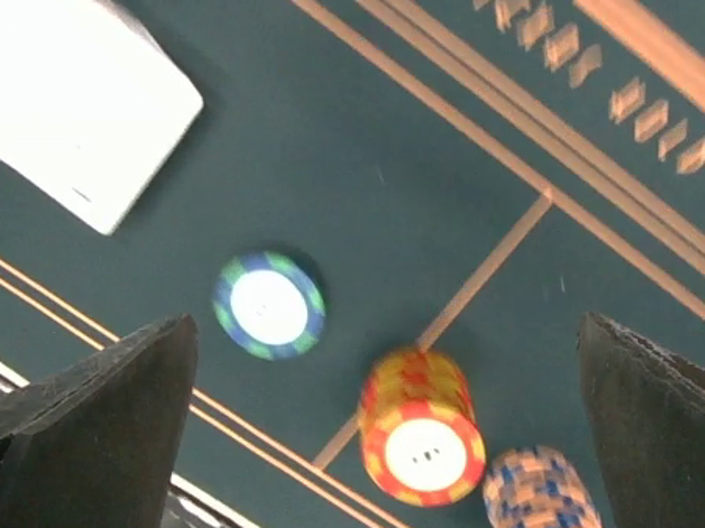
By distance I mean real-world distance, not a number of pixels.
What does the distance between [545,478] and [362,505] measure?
8.0 centimetres

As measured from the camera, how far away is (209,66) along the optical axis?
0.24 m

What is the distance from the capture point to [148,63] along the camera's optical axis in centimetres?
22.3

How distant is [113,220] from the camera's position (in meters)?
0.24

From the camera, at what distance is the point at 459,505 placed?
288 mm

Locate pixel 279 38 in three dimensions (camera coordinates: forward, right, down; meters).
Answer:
(0.233, -0.025, -0.078)

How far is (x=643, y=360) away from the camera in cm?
10.9

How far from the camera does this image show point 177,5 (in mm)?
233

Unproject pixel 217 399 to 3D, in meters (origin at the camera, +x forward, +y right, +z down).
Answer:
(0.283, -0.055, 0.055)

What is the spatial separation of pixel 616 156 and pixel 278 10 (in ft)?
0.42

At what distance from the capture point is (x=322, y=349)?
0.27 metres

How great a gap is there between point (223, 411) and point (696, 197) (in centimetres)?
20.2

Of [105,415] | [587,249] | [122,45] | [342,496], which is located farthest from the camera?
[342,496]

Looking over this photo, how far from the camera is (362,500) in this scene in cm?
29.2

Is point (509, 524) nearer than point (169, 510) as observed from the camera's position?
Yes

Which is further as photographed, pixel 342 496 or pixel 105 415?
pixel 342 496

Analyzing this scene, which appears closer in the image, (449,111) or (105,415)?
(105,415)

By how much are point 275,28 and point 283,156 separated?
4.4 cm

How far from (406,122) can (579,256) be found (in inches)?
3.19

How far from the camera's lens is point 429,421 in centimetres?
22.7

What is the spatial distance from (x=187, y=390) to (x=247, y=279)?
11.0 cm

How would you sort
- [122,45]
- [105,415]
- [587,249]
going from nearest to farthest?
[105,415] < [122,45] < [587,249]

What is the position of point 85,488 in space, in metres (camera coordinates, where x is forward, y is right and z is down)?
(0.098, -0.037, 0.031)
